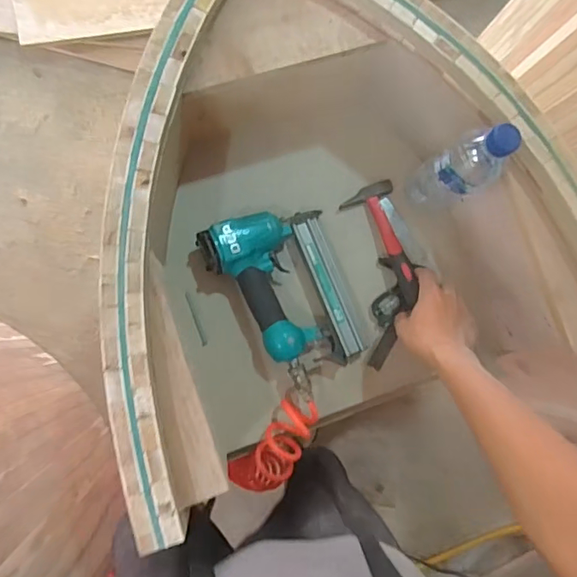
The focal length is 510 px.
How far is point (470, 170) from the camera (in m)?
0.59
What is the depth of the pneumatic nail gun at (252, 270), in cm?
66.2
